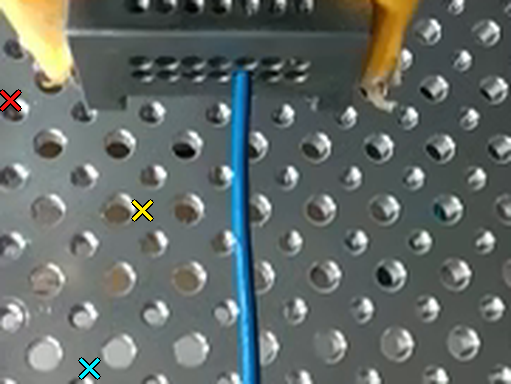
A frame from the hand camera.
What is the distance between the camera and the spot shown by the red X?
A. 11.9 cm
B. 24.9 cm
B.
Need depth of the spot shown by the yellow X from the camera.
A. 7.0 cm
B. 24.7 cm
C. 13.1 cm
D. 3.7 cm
B.
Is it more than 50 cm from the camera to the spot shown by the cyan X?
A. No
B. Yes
A.
